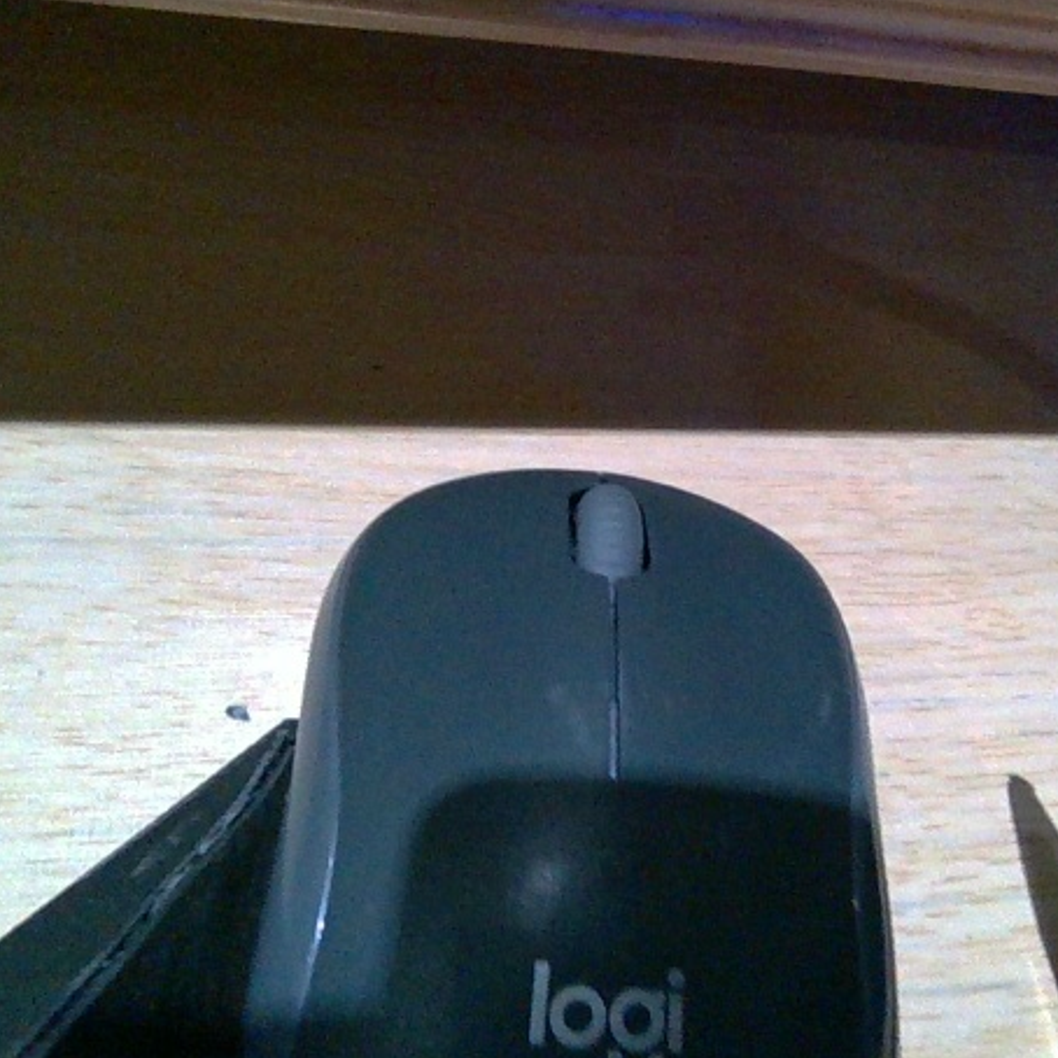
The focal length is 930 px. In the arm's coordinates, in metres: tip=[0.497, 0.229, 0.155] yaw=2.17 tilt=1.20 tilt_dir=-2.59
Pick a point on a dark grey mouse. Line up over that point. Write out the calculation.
Dark grey mouse: pixel (583, 777)
Spot straight below the gripper: (682, 759)
Error right in the image ≈ -0.012 m
Error up in the image ≈ -0.010 m
Image right, in the arm's axes = (cos(yaw), sin(yaw)) = (cos(2.17), sin(2.17)) = (-0.564, 0.826)
Image up, in the arm's axes = (-sin(yaw), cos(yaw)) = (-0.826, -0.564)
Move = error right × image right + error up × image up = -0.012 × (-0.564, 0.826) + (-0.010) × (-0.826, -0.564) = (0.015, -0.004) m
Goal = tip + move = (0.497, 0.229) + (0.015, -0.004) = (0.512, 0.225) m
Distance to move = √(0.015² + (-0.004)²) = 0.016 m
Already lined up (within 0.02 m)? 0.016 < 0.02, so yes
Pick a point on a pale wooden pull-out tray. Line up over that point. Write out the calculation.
Pale wooden pull-out tray: pixel (71, 565)
Spot straight below the gripper: (682, 759)
Error right in the image ≈ -0.074 m
Error up in the image ≈ 0.024 m
Image right, in the arm's axes = (cos(yaw), sin(yaw)) = (cos(2.17), sin(2.17)) = (-0.564, 0.826)
Image up, in the arm's axes = (-sin(yaw), cos(yaw)) = (-0.826, -0.564)
Move = error right × image right + error up × image up = -0.074 × (-0.564, 0.826) + 0.024 × (-0.826, -0.564) = (0.022, -0.075) m
Goal = tip + move = (0.497, 0.229) + (0.022, -0.075) = (0.519, 0.154) m
Distance to move = √(0.022² + (-0.075)²) = 0.078 m
Already lined up (within 0.02 m)? 0.078 ≥ 0.02, so no
